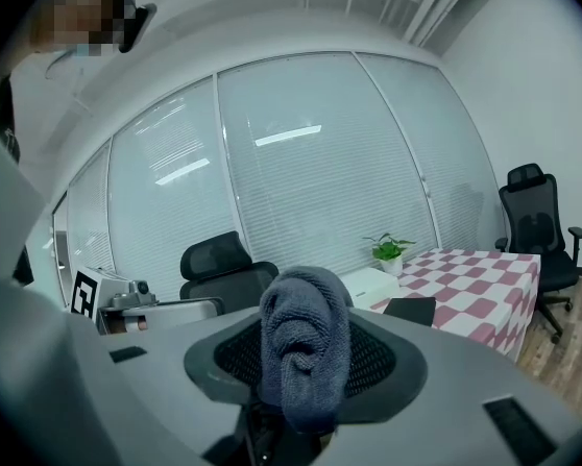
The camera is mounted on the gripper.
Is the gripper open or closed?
The gripper appears to be closed on a bundled cloth.

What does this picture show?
A wide-angle view of an office with a bundled grey-blue cloth in front of the camera, black office chairs, a potted plant, a pink-and-white checked tablecloth and large windows with blinds.

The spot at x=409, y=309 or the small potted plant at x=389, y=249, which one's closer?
the spot at x=409, y=309

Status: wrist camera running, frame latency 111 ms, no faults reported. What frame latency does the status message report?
111 ms

